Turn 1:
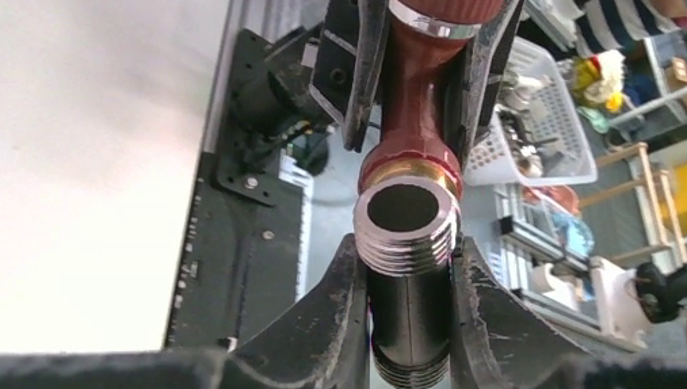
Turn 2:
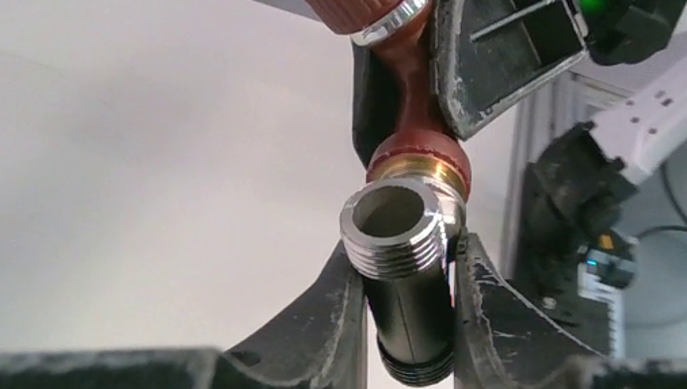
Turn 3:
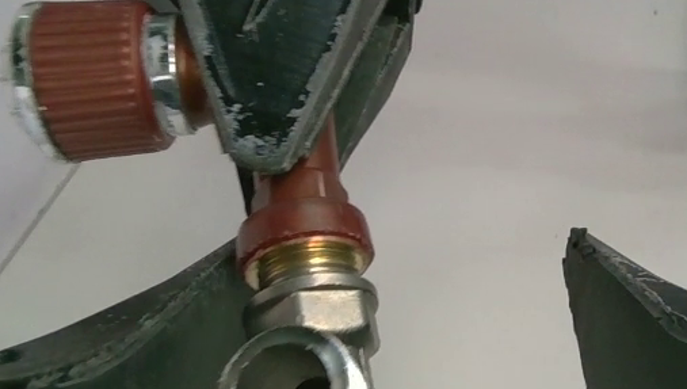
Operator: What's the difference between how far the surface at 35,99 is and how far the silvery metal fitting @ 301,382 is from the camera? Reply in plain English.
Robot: Roughly 0.045 m.
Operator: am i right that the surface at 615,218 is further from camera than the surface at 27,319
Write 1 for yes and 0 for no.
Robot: 0
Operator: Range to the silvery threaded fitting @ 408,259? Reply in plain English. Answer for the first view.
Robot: The camera is 0.112 m from the silvery threaded fitting @ 408,259.
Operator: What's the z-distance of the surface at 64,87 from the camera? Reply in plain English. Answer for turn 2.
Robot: I'd say 0.637 m.
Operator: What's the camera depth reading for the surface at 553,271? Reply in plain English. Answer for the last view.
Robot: Around 0.437 m.
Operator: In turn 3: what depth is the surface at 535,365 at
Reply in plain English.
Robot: Around 0.404 m.
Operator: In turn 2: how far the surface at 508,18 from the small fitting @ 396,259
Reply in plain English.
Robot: It comes to 0.107 m.
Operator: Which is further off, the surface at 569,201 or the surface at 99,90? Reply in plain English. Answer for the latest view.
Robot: The surface at 569,201 is farther.
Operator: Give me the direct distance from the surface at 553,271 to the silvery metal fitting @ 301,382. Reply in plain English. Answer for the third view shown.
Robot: 0.386 m or so.
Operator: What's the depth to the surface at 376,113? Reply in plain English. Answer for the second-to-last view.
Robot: Its depth is about 0.175 m.
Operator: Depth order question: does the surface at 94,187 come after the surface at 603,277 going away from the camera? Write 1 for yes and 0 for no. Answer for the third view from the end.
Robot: 0
